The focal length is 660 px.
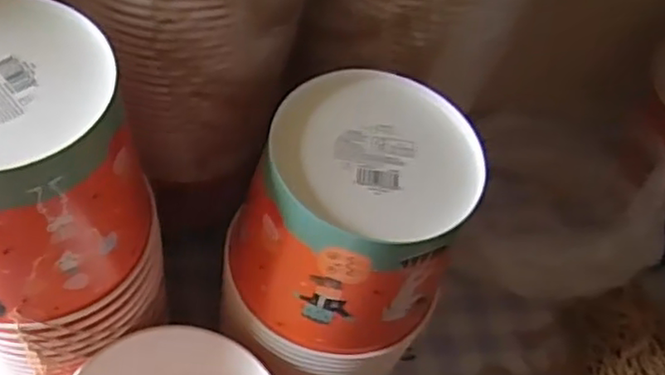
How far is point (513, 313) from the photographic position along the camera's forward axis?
0.69 meters

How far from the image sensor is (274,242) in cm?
41.3

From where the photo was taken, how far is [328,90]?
43.1 centimetres

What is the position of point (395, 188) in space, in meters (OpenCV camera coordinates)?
(0.036, 0.002, 0.405)

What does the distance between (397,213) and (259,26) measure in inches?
5.94

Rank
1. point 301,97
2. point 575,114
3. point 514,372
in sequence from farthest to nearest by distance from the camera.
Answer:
point 575,114, point 514,372, point 301,97

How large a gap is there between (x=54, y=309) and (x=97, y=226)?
0.220 feet

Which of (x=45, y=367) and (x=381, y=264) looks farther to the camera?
(x=45, y=367)

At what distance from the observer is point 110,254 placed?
395mm

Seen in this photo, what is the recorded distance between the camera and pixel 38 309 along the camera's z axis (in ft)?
1.25

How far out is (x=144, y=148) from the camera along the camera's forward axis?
49.9cm

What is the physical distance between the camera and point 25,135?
1.060 ft

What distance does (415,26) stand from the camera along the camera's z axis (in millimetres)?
461

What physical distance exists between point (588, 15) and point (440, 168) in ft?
1.50

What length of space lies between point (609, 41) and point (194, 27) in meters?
0.52

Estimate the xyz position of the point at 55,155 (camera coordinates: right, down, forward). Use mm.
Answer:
(-138, -16, 316)

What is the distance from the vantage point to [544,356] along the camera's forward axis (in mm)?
686

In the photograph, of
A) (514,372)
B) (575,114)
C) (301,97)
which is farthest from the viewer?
(575,114)

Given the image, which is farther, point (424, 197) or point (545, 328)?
point (545, 328)

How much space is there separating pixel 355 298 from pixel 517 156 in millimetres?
497

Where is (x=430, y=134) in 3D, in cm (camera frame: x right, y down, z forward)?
(5.9, -3.2, 42.7)

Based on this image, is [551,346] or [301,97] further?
[551,346]

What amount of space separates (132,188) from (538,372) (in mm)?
447
